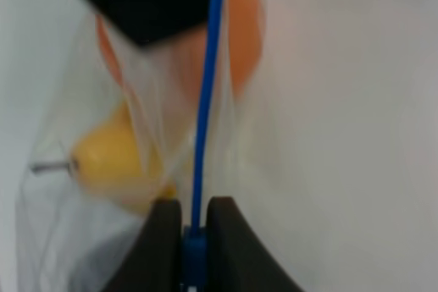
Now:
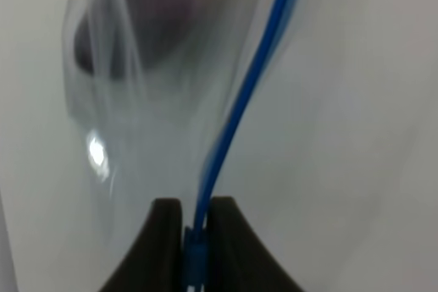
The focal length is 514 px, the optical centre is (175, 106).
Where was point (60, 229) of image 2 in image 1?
out of view
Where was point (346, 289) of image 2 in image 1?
out of view
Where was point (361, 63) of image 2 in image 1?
out of view
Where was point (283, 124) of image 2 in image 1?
out of view
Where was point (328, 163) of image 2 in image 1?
out of view
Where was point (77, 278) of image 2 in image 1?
out of view
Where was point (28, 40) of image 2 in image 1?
out of view
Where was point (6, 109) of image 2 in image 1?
out of view
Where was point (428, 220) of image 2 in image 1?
out of view
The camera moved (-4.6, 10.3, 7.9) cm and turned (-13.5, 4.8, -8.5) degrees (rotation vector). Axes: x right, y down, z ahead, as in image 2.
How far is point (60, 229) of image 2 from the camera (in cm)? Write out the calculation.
Same point in image 1: out of view, so can't triangulate
Estimated depth ~ 33.8 cm
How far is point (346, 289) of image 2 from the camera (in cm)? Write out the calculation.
Same point in image 1: out of view, so can't triangulate
Estimated depth ~ 22.6 cm
